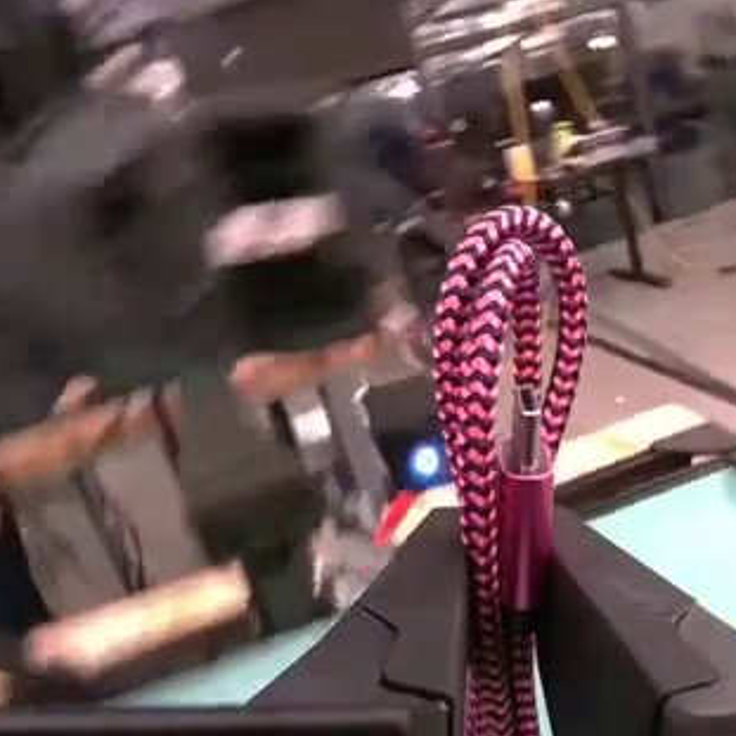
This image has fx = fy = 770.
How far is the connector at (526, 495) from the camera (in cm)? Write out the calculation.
Actual span: about 2.8 cm
Endpoints: (526, 386), (526, 616)
Span in pixels = 616 - 386 = 230 px
Depth = focal length * actual span / span in pixels = 770 * 2.8 / 230 = 9.4 cm
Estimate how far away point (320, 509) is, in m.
0.541
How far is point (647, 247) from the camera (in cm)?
464.2
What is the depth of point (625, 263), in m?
4.613
